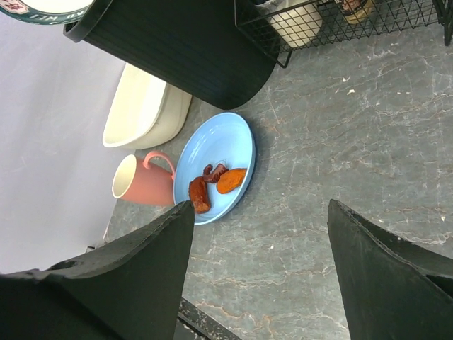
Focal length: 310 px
**Which border of the image, right or left, is nearer to the pink mug?**
left

**Is the pink mug lost if only the right half of the frame is kept?**
yes

